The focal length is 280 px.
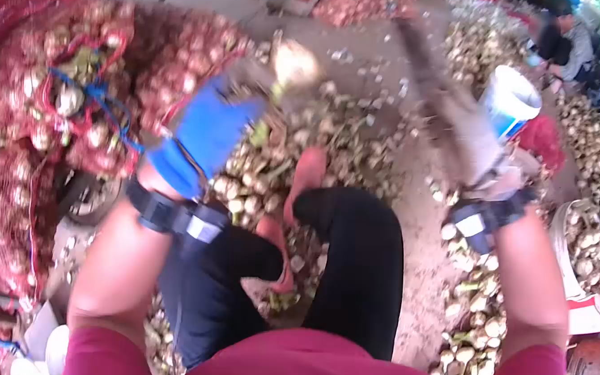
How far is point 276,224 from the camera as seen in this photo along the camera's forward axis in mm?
811

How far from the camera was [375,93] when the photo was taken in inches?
41.97

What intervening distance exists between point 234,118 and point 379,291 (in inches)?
14.56

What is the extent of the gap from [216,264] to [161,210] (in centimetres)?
25.5

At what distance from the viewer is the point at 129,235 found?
21.4 cm

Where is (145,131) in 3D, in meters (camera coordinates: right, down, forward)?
(-0.372, -0.139, 0.581)

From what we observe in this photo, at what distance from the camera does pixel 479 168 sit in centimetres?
25.8

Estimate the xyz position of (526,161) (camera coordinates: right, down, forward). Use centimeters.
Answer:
(65.0, -8.5, 58.6)

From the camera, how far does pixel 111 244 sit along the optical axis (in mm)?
208

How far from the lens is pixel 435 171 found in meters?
0.923

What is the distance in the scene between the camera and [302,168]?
0.763m

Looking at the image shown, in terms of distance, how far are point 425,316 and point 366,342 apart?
38.8 cm

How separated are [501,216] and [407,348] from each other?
60.1cm

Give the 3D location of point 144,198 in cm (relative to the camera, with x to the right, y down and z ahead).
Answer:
(-14.3, 0.8, 22.4)

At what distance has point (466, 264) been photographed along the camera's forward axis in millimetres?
733

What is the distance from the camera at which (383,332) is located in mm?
423
